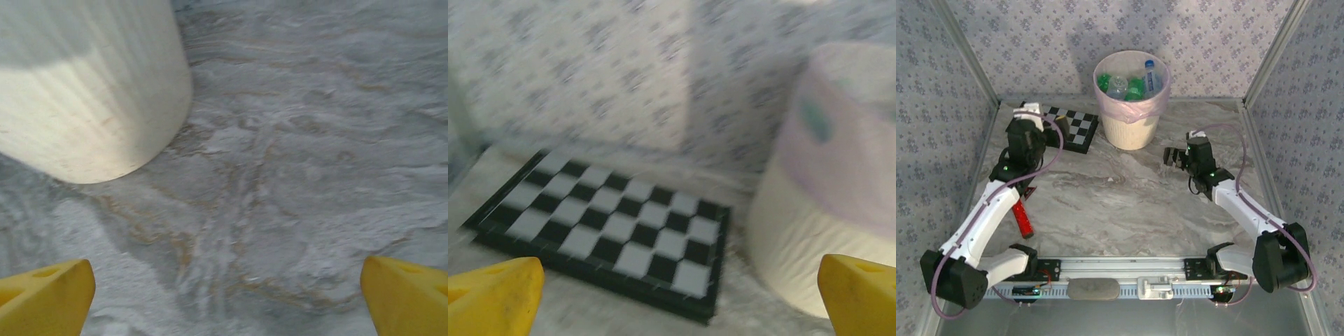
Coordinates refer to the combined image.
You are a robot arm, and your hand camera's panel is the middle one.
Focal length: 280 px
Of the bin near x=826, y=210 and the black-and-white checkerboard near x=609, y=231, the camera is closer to the bin.
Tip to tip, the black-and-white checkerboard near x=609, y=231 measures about 34.2 centimetres.
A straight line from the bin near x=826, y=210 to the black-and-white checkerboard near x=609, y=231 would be 27.9 centimetres long.
